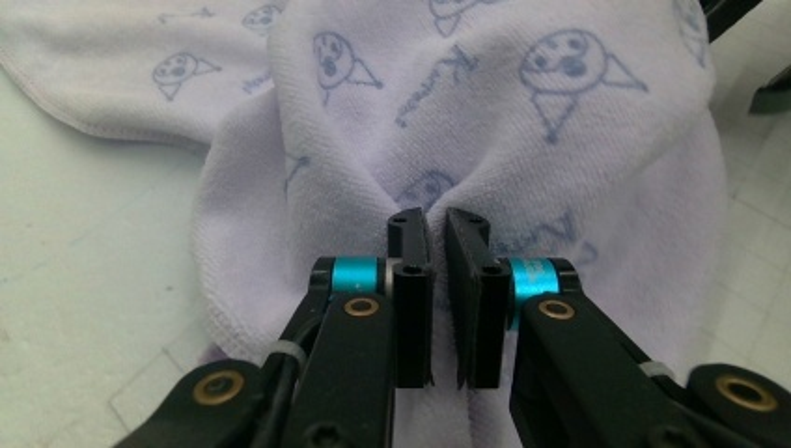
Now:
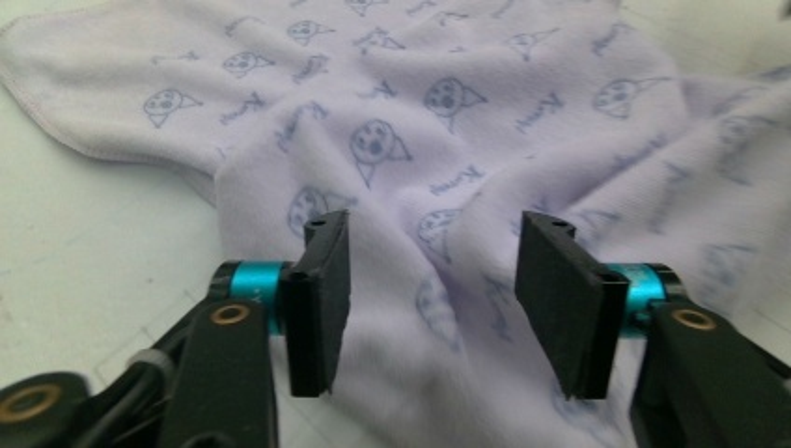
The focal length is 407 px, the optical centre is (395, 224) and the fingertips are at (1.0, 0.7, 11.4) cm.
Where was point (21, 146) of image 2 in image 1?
[14, 126]
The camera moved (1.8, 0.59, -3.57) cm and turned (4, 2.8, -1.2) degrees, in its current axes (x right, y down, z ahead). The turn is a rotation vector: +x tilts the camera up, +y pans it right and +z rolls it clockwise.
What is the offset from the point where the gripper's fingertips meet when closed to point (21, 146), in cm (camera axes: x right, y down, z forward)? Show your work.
Match in image 1: (14, 126)
Lens distortion: small
Corrected for the turn = (14, 126) rotated by (-4, -2.8, 1.2) degrees = (-17, 143)
Disparity in x = -17 - 21 = -38 px
Pixels from centre = -17 - 395 = -412 px
Depth = (focal length × move right - pixels from centre × move ahead) / disparity = (407 × 1.8 - (-412) × (-3.57)) / (-38) = (732.6 - 1470.84) / (-38) = -738.24 / (-38) = 19.4 cm
Right of the camera ≈ -18.1 cm
Down from the camera ≈ -3.7 cm
Offset = (right, down, depth) - fingertips = (-18.1, -3.7, 19.4) - (1.0, 0.7, 11.4) = (-19.1, -4.4, 8.0) cm
Between the fingers? no
